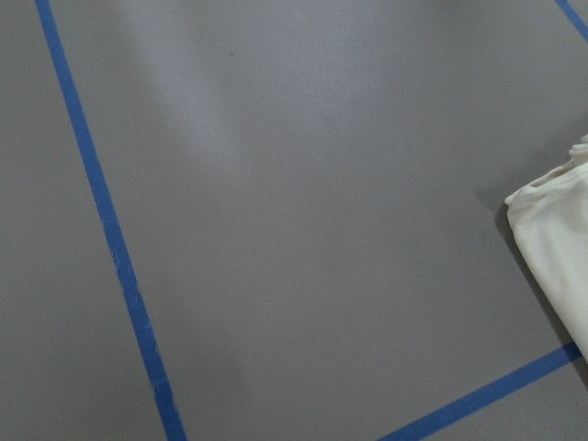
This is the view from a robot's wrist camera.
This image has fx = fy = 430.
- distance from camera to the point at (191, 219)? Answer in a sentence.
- Relative to the camera, the point at (191, 219) sits at a depth of 11.0 inches.
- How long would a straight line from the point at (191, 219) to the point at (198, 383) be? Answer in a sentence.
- The straight-line distance between the point at (191, 219) and the point at (198, 383) is 4.0 inches.
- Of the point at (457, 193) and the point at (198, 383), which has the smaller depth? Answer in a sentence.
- Looking at the point at (457, 193) and the point at (198, 383), what sits nearer the lens is the point at (198, 383).
